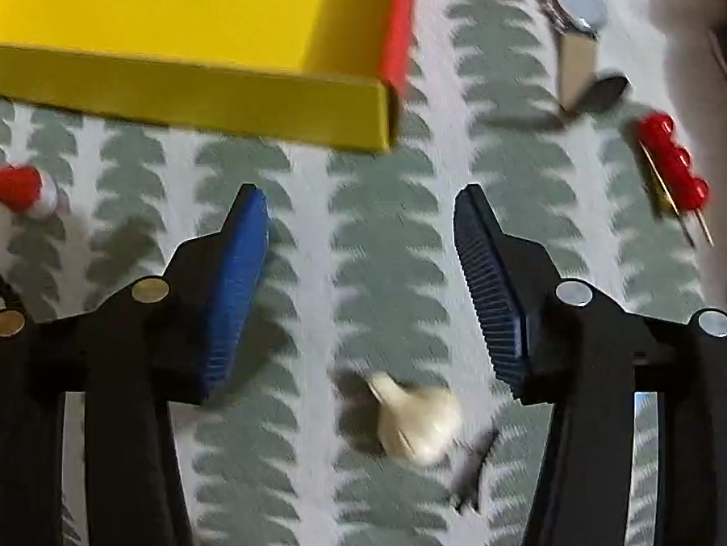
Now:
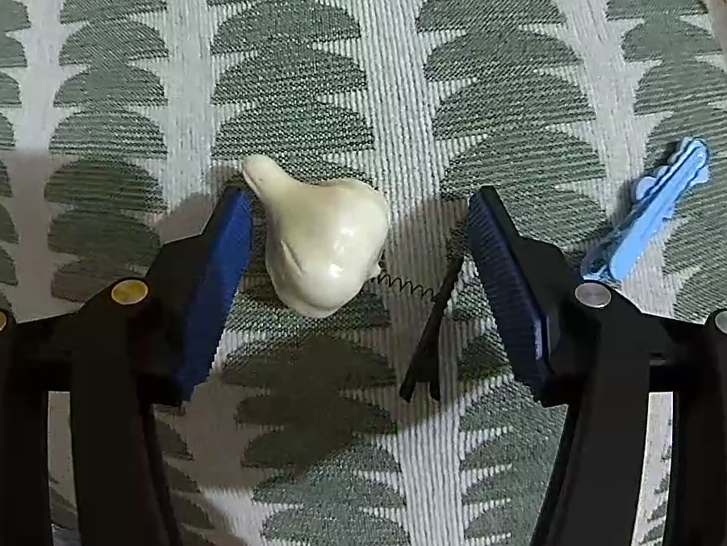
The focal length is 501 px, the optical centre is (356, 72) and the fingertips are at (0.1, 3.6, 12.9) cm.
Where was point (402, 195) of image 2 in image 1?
[466, 392]
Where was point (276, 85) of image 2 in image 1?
[381, 313]
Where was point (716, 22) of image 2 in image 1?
[700, 258]
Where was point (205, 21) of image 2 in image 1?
[327, 260]
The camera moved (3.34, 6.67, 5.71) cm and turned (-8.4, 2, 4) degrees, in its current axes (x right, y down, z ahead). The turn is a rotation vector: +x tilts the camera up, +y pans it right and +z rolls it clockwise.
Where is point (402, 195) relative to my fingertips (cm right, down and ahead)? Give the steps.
Same point in image 1: (466, 392)
Lens distortion: too large to triangulate
Depth by eye ~ 13.0 cm
Right of the camera = (x - centre x) * depth / focal length = (402 - 356) * 13.0 / 501 = 1.2 cm
Down from the camera = (y - centre y) * depth / focal length = (195 - 72) * 13.0 / 501 = 3.2 cm
Offset = (right, down, depth) - fingertips = (1.2, 3.2, 13.0) - (0.1, 3.6, 12.9) = (1.1, -0.4, 0.1) cm
If I closed now, would that point be between the fingertips? yes
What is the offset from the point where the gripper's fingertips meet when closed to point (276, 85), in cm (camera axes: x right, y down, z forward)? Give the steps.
Same point in image 1: (381, 313)
Lens distortion: too large to triangulate
Depth by eye ~ 14.5 cm
Right of the camera = (x - centre x) * depth / focal length = (276 - 356) * 14.5 / 501 = -2.3 cm
Down from the camera = (y - centre y) * depth / focal length = (85 - 72) * 14.5 / 501 = 0.4 cm
Offset = (right, down, depth) - fingertips = (-2.3, 0.4, 14.5) - (0.1, 3.6, 12.9) = (-2.4, -3.2, 1.6) cm
If I closed now, would that point be between the fingertips? no
